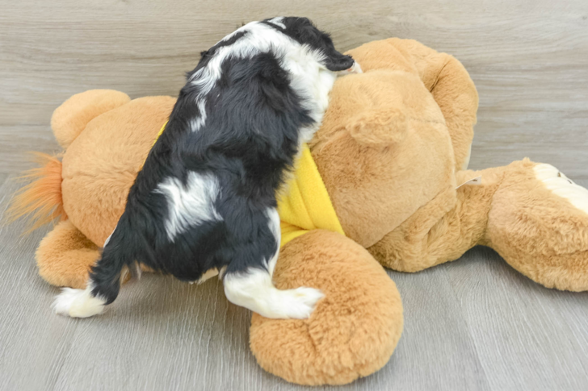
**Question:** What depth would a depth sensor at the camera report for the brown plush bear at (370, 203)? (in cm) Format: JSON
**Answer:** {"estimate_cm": 73.5}

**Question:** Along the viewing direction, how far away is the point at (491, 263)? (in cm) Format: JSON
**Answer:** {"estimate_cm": 82.8}

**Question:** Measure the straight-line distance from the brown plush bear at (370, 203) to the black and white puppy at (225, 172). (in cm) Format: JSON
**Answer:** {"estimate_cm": 16.8}

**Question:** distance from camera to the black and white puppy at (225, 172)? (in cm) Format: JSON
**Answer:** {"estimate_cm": 67.1}

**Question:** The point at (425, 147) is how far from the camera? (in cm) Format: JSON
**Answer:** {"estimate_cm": 74.0}

